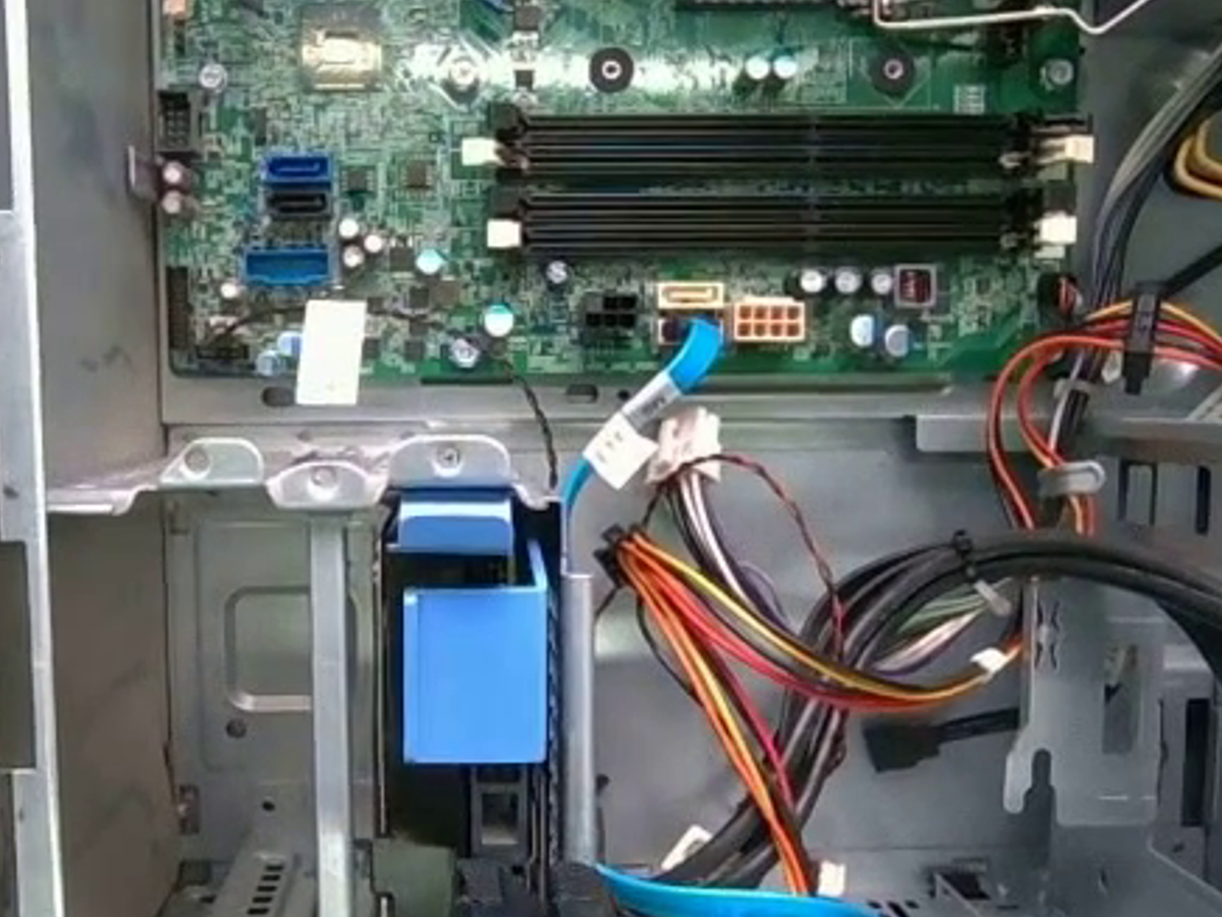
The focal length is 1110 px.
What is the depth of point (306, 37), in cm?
29.3
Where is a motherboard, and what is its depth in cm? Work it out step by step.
Location: (536, 77)
Endpoints: (158, 89), (1077, 89)
Size in the image = 1077 - 158 = 919 px
True size ≈ 24.3 cm
Distance = focal length × true size / size in the image = 1110 × 24.3 / 919 = 29.4 cm
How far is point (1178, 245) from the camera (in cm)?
30.7
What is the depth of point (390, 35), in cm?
29.3
